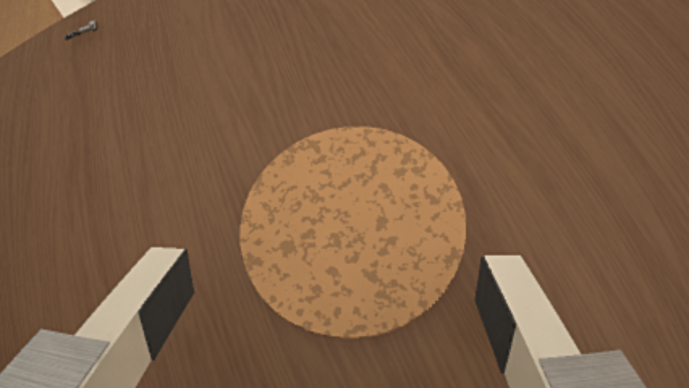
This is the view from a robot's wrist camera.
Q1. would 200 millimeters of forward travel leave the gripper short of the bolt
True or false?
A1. False

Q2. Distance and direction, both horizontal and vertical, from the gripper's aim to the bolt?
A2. Left by 179 millimeters / up by 94 millimeters

